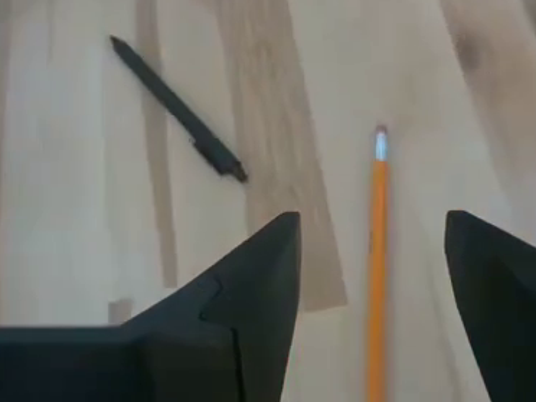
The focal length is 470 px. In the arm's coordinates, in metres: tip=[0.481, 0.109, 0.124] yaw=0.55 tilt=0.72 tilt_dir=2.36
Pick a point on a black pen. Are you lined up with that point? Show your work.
Black pen: pixel (179, 107)
Going straight down, the gripper lands at: (404, 273)
Gap right in the image ≈ -0.129 m
Gap up in the image ≈ 0.098 m
Image right, in the arm's axes = (cos(yaw), sin(yaw)) = (cos(0.55), sin(0.55)) = (0.853, 0.523)
Image up, in the arm's axes = (-sin(yaw), cos(yaw)) = (-0.523, 0.853)
Move = gap right × image right + gap up × image up = -0.129 × (0.853, 0.523) + 0.098 × (-0.523, 0.853) = (-0.161, 0.016) m
New position = tip + move = (0.481, 0.109) + (-0.161, 0.016) = (0.320, 0.125) m
Length of the move = √((-0.161)² + 0.016²) = 0.162 m
Lined up (within 0.02 m)? 0.162 ≥ 0.02, so no
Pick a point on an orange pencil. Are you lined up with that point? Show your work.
Orange pencil: pixel (378, 274)
Going straight down, the gripper lands at: (404, 273)
Gap right in the image ≈ -0.012 m
Gap up in the image ≈ -0.001 m
Image right, in the arm's axes = (cos(yaw), sin(yaw)) = (cos(0.55), sin(0.55)) = (0.853, 0.523)
Image up, in the arm's axes = (-sin(yaw), cos(yaw)) = (-0.523, 0.853)
Move = gap right × image right + gap up × image up = -0.012 × (0.853, 0.523) + (-0.001) × (-0.523, 0.853) = (-0.010, -0.007) m
New position = tip + move = (0.481, 0.109) + (-0.010, -0.007) = (0.471, 0.102) m
Length of the move = √((-0.010)² + (-0.007)²) = 0.012 m
Lined up (within 0.02 m)? 0.012 < 0.02, so yes
